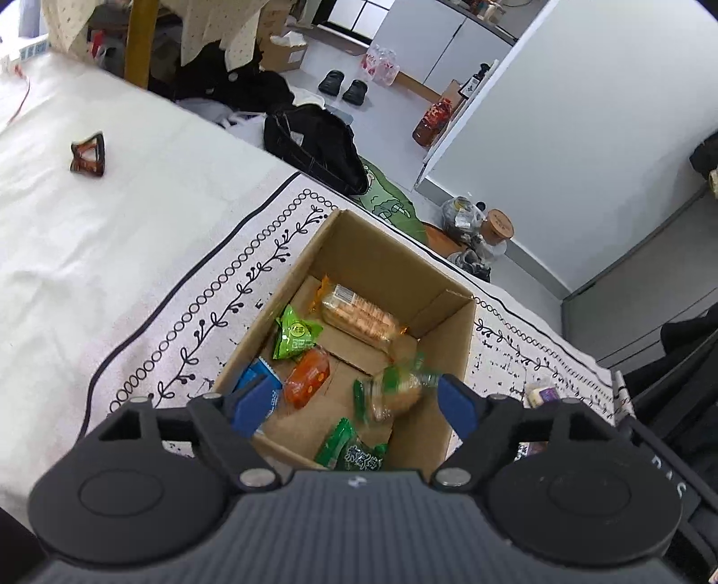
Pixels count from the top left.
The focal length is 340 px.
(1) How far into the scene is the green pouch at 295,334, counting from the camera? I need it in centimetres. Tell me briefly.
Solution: From where the picture was taken, the green pouch at 295,334 is about 25.7 cm away.
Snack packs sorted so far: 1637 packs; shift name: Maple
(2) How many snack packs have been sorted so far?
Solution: So far, 1637 packs have been sorted.
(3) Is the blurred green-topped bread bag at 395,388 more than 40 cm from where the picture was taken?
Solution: No
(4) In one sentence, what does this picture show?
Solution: A black gripper is held over an open cardboard box of packaged snacks on a table with a white patterned tablecloth, with bags and shoes on the floor beyond.
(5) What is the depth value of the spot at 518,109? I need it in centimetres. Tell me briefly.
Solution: The range from the camera to the spot at 518,109 is 92.4 cm.
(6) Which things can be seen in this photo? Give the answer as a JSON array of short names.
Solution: ["black gripper", "open cardboard box", "packaged snacks", "white patterned tablecloth", "brown hair claw clip", "black bag", "black shoes", "bottle of reddish liquid"]
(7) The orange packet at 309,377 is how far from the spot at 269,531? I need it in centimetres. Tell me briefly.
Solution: The spot at 269,531 and the orange packet at 309,377 are 20.9 cm apart.
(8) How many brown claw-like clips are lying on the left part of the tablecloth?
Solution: Just one.
